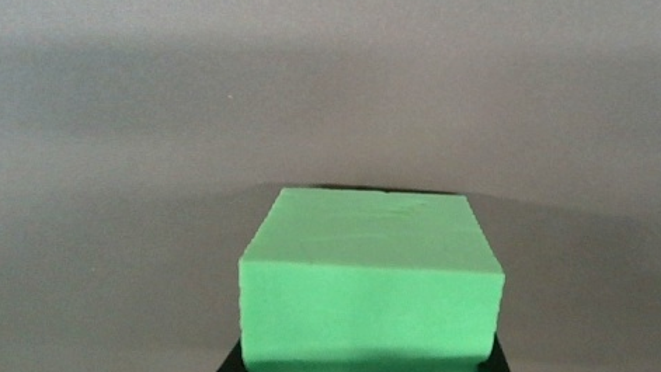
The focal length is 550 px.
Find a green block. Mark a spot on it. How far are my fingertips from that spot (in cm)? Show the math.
Where the fingertips would meet: at (371, 368), depth ≈ 16.4 cm
Green block: at (371, 289), depth ≈ 12.1 cm
Forward = object depth − fingertip depth = 12.1 − 16.4 = -4.3 cm
Right of the fingertips ≈ 0.3 cm
Down from the fingertips ≈ -3.4 cm
Distance = √(forward² + right² + down²) = √((-4.3)² + 0.3² + (-3.4)²) = 5.5 cm
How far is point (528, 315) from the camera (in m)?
0.198
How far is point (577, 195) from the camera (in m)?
0.182
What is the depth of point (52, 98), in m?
0.180
